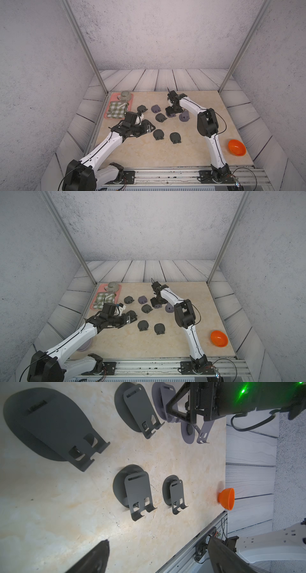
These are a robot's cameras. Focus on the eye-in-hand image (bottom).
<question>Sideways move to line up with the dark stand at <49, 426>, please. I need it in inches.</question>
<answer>5.0in to the left</answer>
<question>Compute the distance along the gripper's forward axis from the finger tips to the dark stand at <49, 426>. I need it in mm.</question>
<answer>roughly 80mm</answer>
